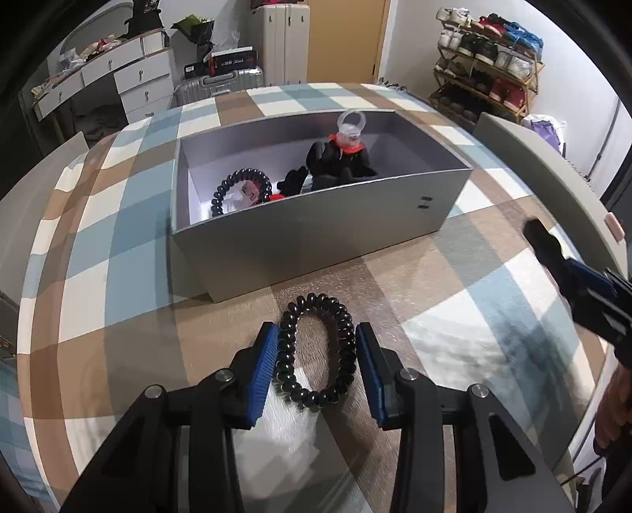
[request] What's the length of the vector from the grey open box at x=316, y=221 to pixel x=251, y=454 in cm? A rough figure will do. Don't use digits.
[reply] twelve centimetres
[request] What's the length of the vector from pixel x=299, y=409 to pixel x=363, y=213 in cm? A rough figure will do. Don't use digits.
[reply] eleven centimetres
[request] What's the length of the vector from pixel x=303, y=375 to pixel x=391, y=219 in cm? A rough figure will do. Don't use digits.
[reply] ten centimetres
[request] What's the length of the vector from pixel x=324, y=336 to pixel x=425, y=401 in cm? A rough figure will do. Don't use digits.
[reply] eight centimetres
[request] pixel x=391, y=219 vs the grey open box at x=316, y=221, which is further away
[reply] pixel x=391, y=219
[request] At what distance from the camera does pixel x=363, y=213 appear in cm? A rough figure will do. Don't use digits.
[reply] thirteen centimetres
